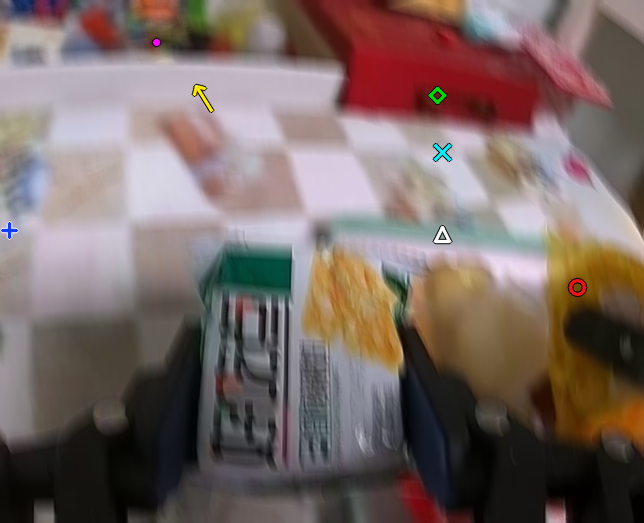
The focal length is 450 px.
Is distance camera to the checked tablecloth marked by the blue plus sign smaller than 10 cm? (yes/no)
no
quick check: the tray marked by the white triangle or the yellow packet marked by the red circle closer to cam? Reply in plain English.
The yellow packet is closer.
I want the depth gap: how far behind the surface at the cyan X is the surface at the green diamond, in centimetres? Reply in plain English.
Around 10.5 cm, I think.
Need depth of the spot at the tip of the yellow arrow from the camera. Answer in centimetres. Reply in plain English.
About 35.2 cm.
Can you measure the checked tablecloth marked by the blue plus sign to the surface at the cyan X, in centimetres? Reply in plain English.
approx 37.4 cm
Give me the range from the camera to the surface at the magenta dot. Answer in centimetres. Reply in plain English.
Roughly 43.8 cm.
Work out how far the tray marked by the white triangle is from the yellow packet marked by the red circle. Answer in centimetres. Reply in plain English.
Best guess: 13.7 cm.
